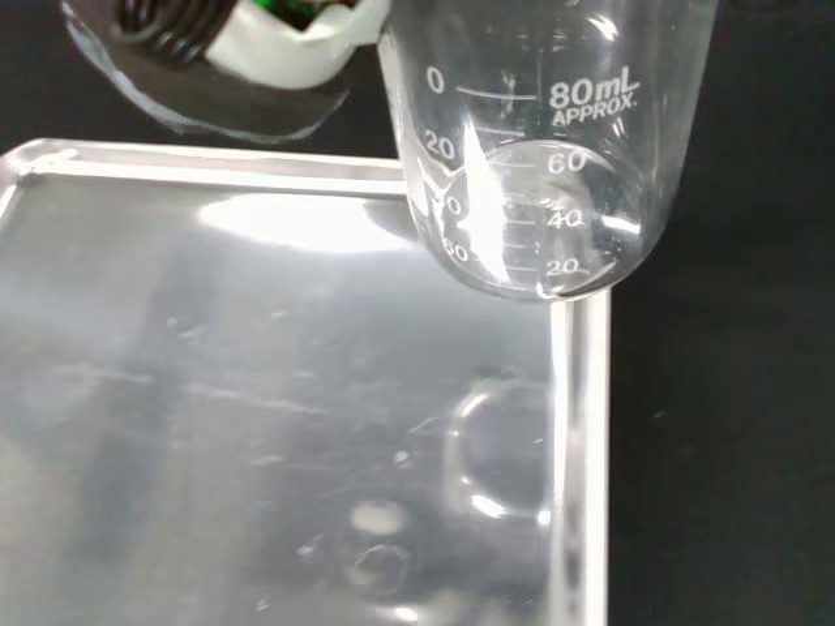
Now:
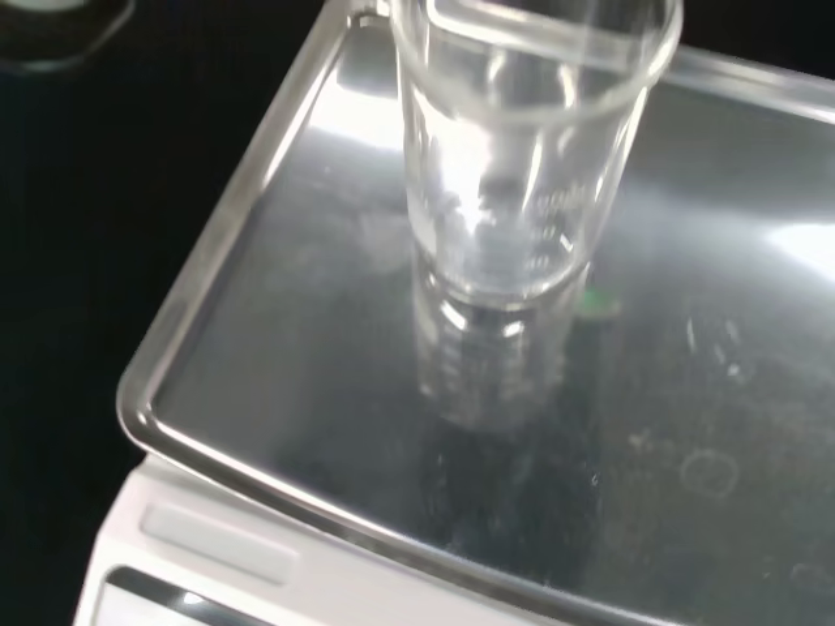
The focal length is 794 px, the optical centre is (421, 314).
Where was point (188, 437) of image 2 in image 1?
out of view
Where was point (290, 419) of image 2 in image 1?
out of view
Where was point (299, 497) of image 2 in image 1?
out of view
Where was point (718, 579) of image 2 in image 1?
out of view
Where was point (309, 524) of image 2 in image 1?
out of view
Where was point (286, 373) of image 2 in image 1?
out of view
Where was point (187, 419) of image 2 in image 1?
out of view
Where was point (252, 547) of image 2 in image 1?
out of view
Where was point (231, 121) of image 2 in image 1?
out of view
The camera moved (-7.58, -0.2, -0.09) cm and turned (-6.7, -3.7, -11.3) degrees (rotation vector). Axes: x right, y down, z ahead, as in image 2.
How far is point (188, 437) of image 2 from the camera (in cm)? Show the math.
Match in image 1: out of view, so can't triangulate
Estimated depth ≈ 19.8 cm
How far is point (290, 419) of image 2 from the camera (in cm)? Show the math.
Match in image 1: out of view, so can't triangulate
Estimated depth ≈ 20.0 cm
